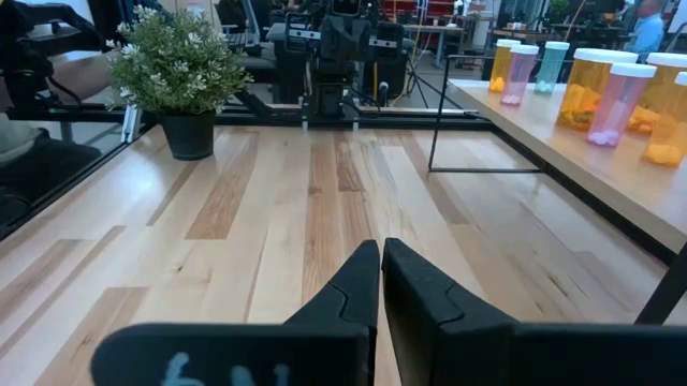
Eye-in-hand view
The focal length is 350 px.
### What is the real-world size of the pink bottle at column 630, row 75 at its longest?
6.1 cm

